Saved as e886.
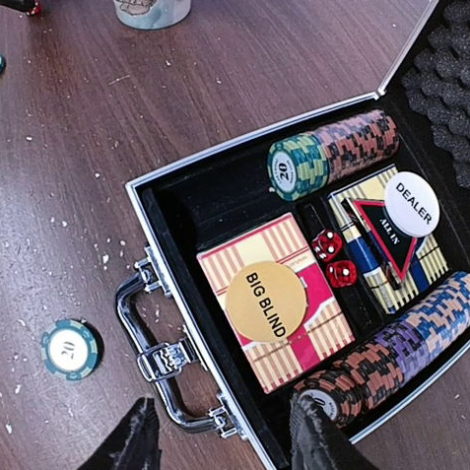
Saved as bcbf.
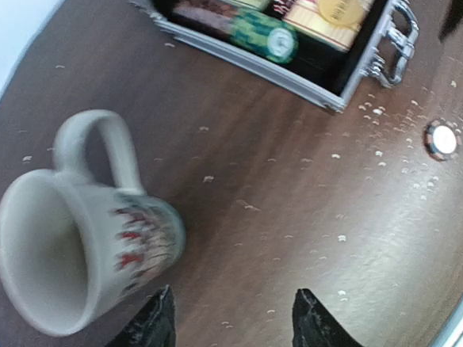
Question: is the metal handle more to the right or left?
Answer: right

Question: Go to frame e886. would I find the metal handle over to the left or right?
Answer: left

